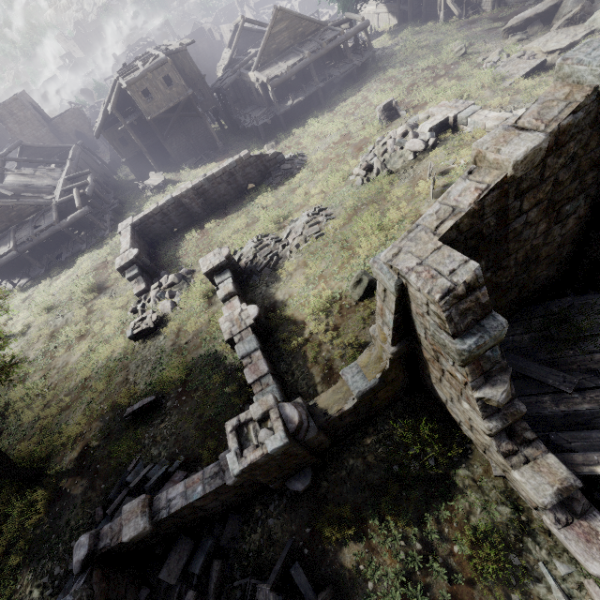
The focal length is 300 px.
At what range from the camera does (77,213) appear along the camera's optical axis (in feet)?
83.0

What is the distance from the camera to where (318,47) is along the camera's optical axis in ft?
91.0

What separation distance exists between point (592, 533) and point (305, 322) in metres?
8.89

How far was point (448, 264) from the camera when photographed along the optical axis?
4297mm

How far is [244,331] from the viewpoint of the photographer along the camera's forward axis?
443 inches

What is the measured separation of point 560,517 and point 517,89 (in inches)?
821

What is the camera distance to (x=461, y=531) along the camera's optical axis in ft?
20.4

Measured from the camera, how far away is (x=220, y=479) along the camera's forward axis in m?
7.16

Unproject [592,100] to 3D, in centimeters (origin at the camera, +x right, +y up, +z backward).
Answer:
(409, 279, -420)

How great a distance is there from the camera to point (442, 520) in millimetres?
6438

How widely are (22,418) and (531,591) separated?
65.3ft

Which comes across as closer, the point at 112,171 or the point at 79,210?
the point at 79,210

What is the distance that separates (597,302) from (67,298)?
2658 cm

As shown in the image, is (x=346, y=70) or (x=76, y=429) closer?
(x=76, y=429)

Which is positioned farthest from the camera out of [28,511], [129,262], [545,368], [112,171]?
[112,171]

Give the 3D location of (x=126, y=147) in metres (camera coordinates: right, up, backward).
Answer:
(-19.24, 16.85, -33.19)

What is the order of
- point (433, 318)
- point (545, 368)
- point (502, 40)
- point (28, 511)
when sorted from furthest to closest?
point (502, 40), point (28, 511), point (545, 368), point (433, 318)

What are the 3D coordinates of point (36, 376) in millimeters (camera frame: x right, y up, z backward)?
(-14336, -4151, -16297)

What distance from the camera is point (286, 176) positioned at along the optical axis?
22.5 m

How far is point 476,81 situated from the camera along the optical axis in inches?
752

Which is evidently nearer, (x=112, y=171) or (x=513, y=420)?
(x=513, y=420)

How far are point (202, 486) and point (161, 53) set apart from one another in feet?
118

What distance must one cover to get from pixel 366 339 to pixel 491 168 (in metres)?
6.44
